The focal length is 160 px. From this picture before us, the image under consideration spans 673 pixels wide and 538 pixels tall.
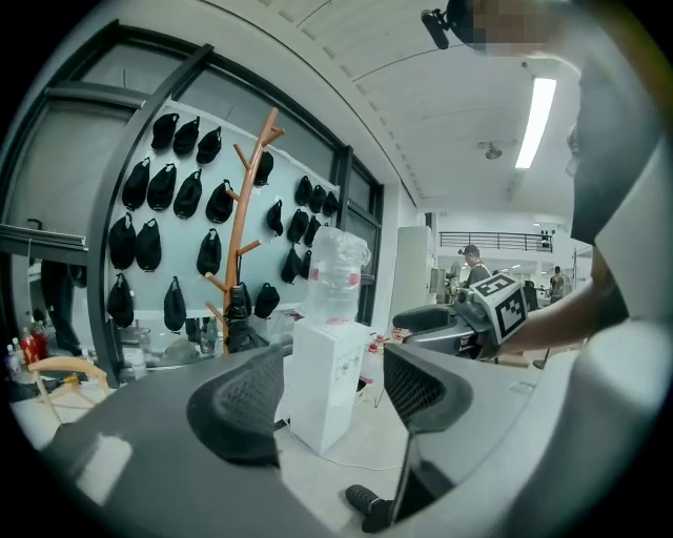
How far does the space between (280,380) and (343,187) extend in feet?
5.839

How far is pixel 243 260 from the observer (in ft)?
3.152

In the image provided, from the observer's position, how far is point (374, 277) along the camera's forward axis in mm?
2262

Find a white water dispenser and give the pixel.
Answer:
(328, 368)

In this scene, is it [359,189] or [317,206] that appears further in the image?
[359,189]

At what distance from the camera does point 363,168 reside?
197.7cm

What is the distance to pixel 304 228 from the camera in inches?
48.43

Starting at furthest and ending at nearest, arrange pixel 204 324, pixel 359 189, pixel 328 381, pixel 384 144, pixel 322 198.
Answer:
pixel 359 189 → pixel 384 144 → pixel 322 198 → pixel 204 324 → pixel 328 381

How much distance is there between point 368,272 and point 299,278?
1.156 m

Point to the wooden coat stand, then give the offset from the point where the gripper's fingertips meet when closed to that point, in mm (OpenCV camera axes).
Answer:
(242, 206), offset (-301, -245, 323)

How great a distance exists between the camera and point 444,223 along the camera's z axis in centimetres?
589.0

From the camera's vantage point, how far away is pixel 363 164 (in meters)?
1.940

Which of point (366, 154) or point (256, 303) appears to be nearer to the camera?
point (256, 303)

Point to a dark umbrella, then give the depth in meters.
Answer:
(239, 316), 0.394 meters

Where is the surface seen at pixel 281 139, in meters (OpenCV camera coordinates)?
(-0.477, -1.111, 1.103)

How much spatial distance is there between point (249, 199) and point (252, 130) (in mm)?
561

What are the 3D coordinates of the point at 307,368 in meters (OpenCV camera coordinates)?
(-0.148, 0.509, 0.720)

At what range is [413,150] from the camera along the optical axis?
1.823 meters

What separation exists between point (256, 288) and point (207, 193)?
68.8 centimetres

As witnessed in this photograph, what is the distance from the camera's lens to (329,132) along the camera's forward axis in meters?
1.406
